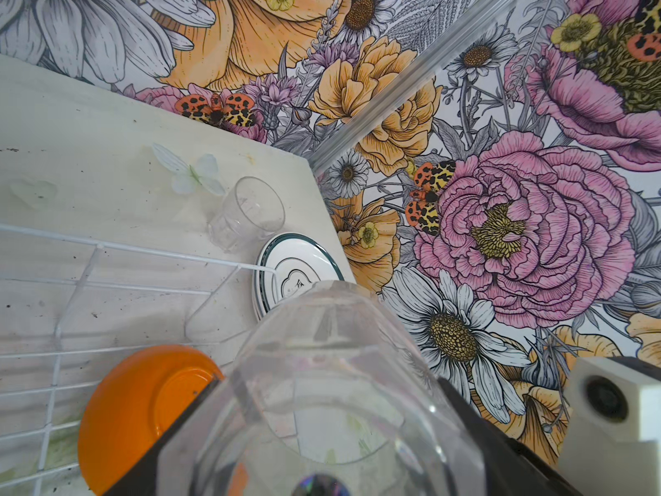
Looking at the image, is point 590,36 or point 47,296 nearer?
point 47,296

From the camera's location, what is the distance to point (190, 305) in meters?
0.35

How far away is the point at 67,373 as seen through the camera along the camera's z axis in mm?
243

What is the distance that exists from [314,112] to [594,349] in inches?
26.75

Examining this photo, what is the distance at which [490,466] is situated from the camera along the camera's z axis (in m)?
0.07

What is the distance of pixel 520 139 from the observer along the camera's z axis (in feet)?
1.72

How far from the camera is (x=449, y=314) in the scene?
0.61 metres

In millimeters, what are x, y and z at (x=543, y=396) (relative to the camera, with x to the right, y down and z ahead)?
(392, 256, 525)

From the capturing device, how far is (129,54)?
0.38m

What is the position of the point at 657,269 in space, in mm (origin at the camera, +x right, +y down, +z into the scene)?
(505, 31, 435)

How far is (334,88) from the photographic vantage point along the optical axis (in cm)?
58.5

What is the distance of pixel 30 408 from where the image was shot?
220mm

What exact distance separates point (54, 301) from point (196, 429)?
11.11 inches

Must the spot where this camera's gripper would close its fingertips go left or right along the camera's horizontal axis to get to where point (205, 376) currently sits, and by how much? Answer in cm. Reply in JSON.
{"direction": "left", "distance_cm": 10.9}

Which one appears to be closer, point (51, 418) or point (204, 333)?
point (51, 418)

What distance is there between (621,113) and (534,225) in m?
0.20

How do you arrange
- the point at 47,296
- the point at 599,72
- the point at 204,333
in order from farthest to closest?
the point at 599,72 → the point at 204,333 → the point at 47,296

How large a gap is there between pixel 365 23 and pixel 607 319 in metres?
0.62

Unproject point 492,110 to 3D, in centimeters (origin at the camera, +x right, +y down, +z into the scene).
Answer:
(32.4, -25.8, 55.0)

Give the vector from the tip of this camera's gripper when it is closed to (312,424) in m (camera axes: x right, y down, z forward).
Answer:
(-0.003, -0.008, -0.027)

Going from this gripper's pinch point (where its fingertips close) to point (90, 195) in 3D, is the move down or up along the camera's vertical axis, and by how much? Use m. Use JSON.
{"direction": "up", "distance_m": 0.104}

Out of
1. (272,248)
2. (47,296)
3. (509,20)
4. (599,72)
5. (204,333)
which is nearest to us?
(47,296)

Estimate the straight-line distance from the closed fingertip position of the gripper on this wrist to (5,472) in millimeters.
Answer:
271

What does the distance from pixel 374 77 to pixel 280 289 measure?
18.92 inches

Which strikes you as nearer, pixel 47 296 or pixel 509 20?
pixel 47 296

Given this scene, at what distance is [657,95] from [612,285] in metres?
0.28

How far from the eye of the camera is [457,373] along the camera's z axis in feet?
2.00
